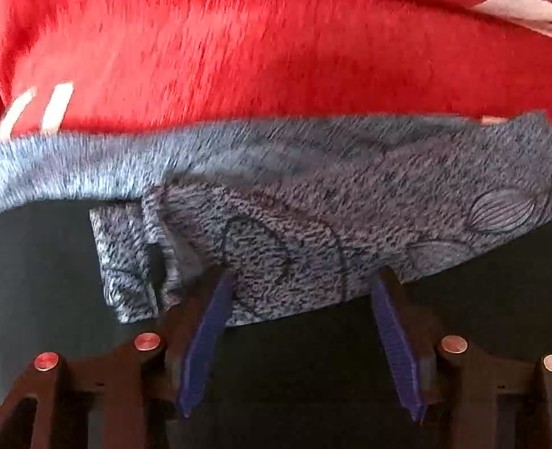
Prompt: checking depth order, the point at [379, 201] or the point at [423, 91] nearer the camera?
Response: the point at [379, 201]

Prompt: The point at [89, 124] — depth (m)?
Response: 0.166 metres

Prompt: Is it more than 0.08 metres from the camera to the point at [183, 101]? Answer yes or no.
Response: yes

